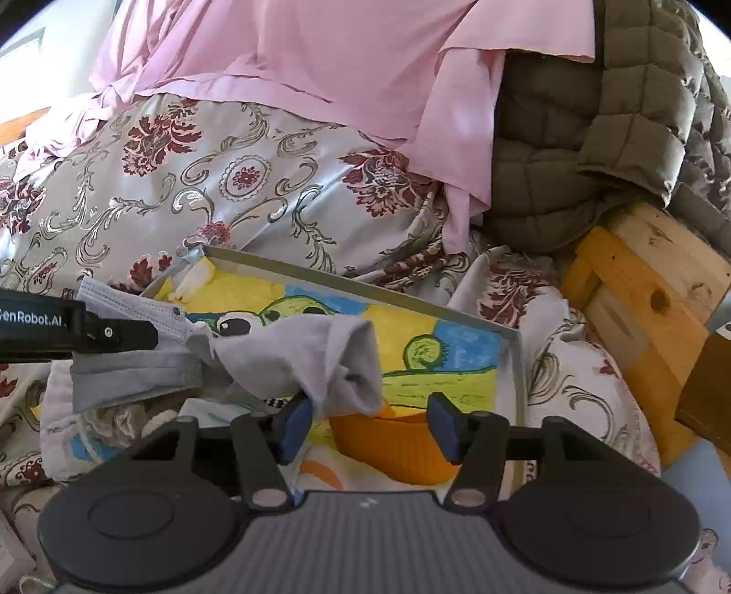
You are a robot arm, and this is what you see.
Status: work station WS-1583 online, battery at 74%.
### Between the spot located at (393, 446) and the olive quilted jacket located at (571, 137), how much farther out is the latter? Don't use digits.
twenty-one centimetres

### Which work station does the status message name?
WS-1583

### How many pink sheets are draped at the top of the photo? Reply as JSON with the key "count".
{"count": 1}

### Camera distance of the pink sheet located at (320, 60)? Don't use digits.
fifty-nine centimetres

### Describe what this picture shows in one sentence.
A black gripper is over a shallow box with a colourful cartoon-patterned bottom and some cloth items in it, set on floral fabric with a pink sheet and a dark quilted cover behind.

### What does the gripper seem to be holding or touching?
A piece of light grey cloth

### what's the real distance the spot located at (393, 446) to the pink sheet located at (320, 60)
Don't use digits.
seventy-eight centimetres

